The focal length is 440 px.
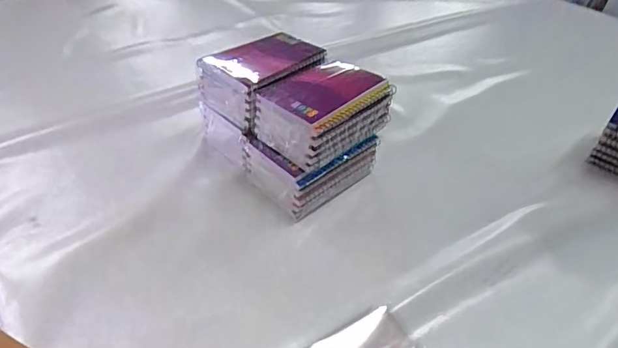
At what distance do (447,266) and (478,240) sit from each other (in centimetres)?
5.8

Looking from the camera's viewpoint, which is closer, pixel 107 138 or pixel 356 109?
pixel 356 109

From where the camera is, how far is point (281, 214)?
489mm

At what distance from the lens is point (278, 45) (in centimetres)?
56.1

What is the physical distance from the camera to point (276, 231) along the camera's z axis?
0.48 metres

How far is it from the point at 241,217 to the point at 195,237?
5.4cm

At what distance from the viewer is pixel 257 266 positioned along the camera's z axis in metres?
0.44

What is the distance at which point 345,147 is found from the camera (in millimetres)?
490

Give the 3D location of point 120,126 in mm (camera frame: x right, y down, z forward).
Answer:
(-263, -67, 622)

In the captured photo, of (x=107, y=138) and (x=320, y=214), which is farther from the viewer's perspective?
(x=107, y=138)

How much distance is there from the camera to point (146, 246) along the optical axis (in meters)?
0.47

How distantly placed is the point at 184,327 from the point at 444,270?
0.26 meters

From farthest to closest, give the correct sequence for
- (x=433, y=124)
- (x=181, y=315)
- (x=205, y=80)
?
1. (x=433, y=124)
2. (x=205, y=80)
3. (x=181, y=315)

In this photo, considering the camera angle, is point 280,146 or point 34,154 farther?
point 34,154

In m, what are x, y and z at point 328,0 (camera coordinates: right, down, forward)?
(0.046, -0.410, 1.054)

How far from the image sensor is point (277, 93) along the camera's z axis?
475 millimetres

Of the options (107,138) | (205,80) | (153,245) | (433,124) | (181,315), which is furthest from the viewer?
(433,124)

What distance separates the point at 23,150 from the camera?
0.55 meters

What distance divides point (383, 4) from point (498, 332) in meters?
0.88

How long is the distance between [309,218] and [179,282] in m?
0.15

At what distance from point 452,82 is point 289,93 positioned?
1.344 ft

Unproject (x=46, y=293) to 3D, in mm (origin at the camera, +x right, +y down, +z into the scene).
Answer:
(-244, 111, 413)

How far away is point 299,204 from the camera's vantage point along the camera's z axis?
48.4 centimetres
